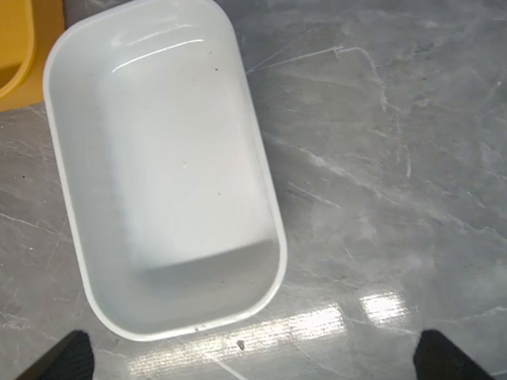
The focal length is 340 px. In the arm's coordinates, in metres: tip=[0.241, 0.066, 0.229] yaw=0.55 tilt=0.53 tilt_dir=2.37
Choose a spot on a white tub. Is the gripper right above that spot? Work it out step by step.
White tub: at (176, 223)
Going straight down, the gripper lands at: (278, 238)
Error right in the image ≈ -0.101 m
Error up in the image ≈ 0.001 m
Image right, in the arm's axes = (cos(yaw), sin(yaw)) = (cos(0.55), sin(0.55)) = (0.853, 0.523)
Image up, in the arm's axes = (-sin(yaw), cos(yaw)) = (-0.523, 0.853)
Move = error right * image right + error up * image up = -0.101 * (0.853, 0.523) + 0.001 * (-0.523, 0.853) = (-0.087, -0.052) m
Target = tip + move = (0.241, 0.066) + (-0.087, -0.052) = (0.154, 0.014) m
Distance to move = sqrt((-0.087)^2 + (-0.052)^2) = 0.101 m
Lined up (within 0.02 m)? 0.101 >= 0.02, so no
